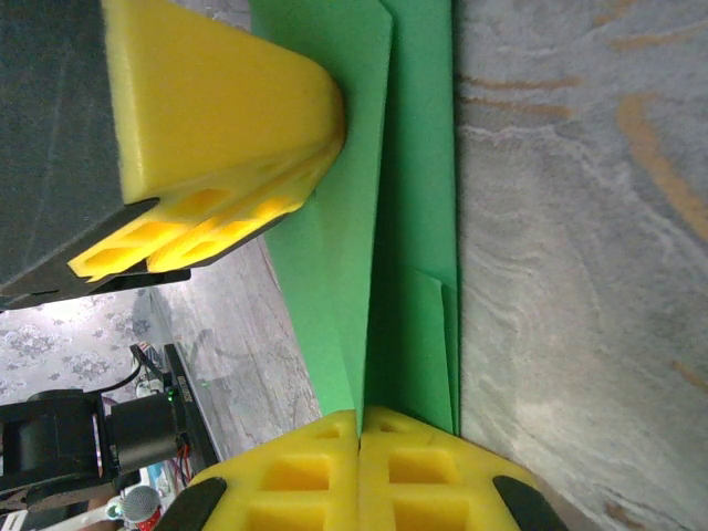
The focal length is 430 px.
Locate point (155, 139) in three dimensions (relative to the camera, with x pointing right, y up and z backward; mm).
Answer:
(-30, 19, -65)

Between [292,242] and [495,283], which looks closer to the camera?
[495,283]

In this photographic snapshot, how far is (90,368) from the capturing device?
0.662 meters

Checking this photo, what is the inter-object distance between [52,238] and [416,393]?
71 mm

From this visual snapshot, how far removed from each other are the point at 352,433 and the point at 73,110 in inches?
2.82

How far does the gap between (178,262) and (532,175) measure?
0.087 metres

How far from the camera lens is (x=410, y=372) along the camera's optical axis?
0.282 feet

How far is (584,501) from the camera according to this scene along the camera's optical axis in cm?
5.9

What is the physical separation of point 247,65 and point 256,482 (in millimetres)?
67

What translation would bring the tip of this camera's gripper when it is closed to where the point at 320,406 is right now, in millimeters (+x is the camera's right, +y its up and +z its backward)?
(-12, -6, -35)

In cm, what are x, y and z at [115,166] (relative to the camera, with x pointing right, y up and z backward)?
(-3.7, 1.5, -6.6)

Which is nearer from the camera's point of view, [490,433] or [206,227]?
[490,433]

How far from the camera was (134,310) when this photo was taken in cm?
67.0

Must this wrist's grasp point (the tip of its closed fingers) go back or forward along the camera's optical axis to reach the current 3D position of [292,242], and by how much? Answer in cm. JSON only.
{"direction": "forward", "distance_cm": 3.6}

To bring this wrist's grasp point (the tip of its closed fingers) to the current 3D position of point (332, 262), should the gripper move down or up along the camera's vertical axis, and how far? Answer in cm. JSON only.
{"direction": "up", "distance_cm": 3.6}

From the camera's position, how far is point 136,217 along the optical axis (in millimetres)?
71

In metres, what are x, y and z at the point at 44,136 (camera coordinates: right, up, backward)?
(-0.051, 0.021, -0.070)

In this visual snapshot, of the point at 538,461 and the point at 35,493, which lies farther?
the point at 35,493

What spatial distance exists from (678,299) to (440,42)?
49 mm

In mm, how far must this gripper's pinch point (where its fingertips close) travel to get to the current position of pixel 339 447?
22

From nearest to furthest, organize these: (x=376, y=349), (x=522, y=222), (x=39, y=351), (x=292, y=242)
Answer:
1. (x=522, y=222)
2. (x=376, y=349)
3. (x=292, y=242)
4. (x=39, y=351)

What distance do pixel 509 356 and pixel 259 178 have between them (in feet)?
0.178

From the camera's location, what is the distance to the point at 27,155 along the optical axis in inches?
2.84

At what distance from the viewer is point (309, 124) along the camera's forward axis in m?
0.079

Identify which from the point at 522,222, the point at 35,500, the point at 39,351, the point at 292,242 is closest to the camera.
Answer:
the point at 522,222

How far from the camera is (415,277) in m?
0.081

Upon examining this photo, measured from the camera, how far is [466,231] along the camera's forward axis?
71 millimetres
